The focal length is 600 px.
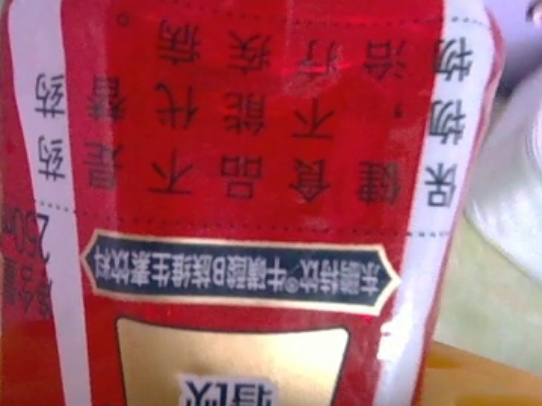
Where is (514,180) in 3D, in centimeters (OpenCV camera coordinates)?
(19.3, -2.0, 50.4)

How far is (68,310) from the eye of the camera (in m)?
0.06

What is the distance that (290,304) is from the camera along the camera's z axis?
61 millimetres

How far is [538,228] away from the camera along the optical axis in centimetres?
51.1

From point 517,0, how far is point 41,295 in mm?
619

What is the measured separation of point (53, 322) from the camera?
0.06m

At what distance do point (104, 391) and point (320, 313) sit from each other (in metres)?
0.02

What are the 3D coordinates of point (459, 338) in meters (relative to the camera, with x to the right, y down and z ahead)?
(0.143, 0.103, 0.493)

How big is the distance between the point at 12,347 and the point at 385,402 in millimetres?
40

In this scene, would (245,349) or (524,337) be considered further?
(524,337)

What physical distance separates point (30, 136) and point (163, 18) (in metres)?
0.02

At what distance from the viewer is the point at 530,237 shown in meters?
0.52

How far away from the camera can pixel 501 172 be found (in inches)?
20.35

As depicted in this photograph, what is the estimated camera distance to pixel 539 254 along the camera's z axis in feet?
1.73

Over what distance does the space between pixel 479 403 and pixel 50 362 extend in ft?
0.16

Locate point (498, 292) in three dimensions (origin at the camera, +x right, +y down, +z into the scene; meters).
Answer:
(0.187, 0.072, 0.530)

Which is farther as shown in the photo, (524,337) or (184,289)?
(524,337)

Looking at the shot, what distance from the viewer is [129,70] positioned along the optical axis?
0.179 ft

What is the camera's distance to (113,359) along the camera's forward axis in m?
0.06
